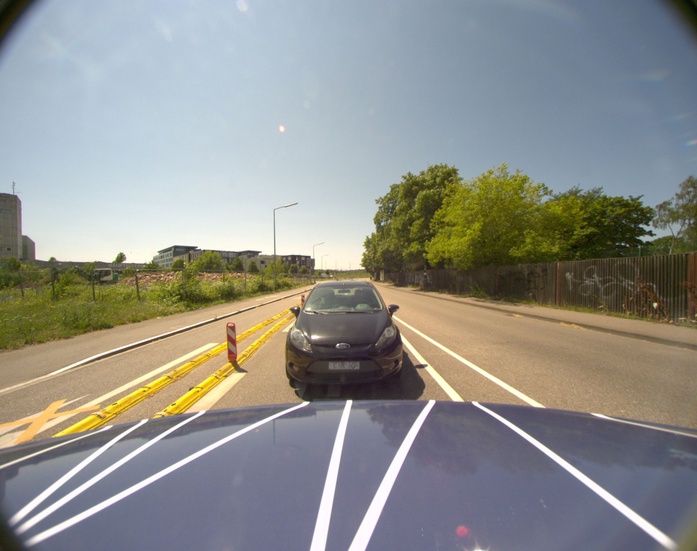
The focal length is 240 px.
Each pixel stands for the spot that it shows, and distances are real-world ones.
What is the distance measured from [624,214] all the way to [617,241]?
180 inches

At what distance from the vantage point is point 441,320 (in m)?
9.38

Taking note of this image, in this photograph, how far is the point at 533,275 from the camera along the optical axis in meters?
12.3

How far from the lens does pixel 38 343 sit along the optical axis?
5957 mm

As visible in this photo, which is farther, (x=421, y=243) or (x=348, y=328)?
(x=421, y=243)

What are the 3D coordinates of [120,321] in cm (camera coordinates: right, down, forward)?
(-763, 144, 812)

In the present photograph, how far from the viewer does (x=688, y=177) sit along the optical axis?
45.0m

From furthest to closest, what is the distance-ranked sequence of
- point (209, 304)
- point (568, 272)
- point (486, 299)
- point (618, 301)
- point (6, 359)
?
1. point (486, 299)
2. point (209, 304)
3. point (568, 272)
4. point (618, 301)
5. point (6, 359)

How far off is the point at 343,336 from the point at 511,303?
43.4 feet

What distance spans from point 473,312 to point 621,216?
52.8 m

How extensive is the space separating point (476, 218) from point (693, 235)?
63100 millimetres

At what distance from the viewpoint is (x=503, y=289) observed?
47.0ft

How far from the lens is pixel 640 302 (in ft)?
26.3

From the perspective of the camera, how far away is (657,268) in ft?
24.9

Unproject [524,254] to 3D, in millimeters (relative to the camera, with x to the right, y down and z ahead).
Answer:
(9170, -1218, 12830)

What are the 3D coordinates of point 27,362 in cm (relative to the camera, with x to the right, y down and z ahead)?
(-657, 171, 498)

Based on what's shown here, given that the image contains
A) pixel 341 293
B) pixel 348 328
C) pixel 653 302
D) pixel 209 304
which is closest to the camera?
pixel 348 328

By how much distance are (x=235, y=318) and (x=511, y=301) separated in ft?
45.9

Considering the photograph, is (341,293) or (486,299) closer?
(341,293)

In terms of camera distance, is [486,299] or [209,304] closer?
[209,304]

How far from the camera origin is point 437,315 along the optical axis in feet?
34.8

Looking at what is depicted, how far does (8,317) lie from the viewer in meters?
9.32

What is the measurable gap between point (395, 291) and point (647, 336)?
19638 millimetres
